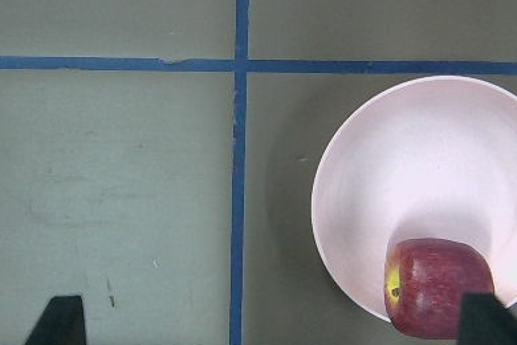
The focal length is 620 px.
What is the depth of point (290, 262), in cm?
50.7
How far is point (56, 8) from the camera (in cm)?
47.7
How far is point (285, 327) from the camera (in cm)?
51.5
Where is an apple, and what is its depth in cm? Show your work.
Position in the image: (431, 271)
Edges: (385, 287), (493, 287)
Span in the image = 493 - 385 = 108 px
Actual span ≈ 7.5 cm
Distance = focal length × actual span / span in the image = 620 × 7.5 / 108 = 43.1 cm
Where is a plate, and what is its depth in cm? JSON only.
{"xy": [446, 155], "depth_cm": 49.1}
